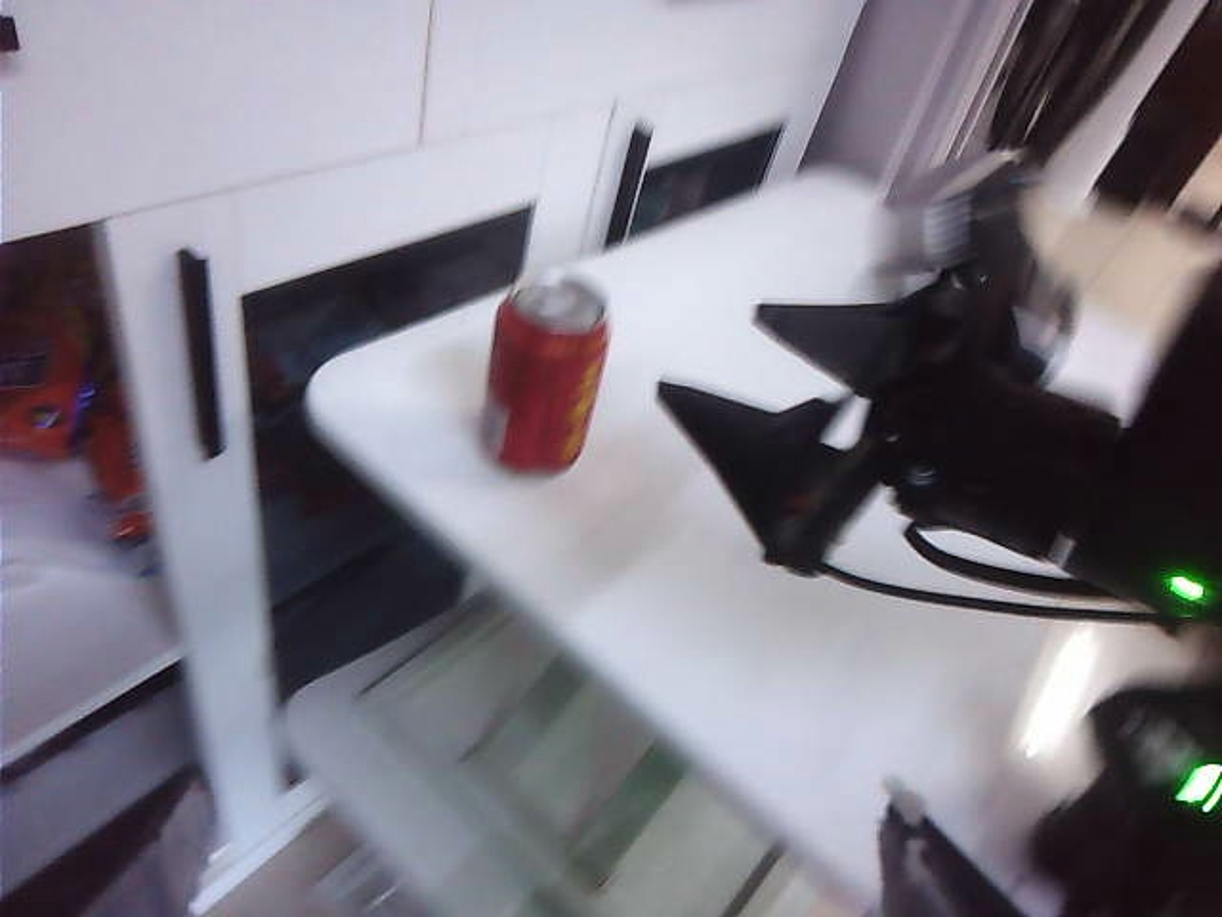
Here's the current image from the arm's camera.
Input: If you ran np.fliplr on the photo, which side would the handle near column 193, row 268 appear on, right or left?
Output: right
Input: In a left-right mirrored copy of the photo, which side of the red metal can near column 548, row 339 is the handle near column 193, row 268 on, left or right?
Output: right
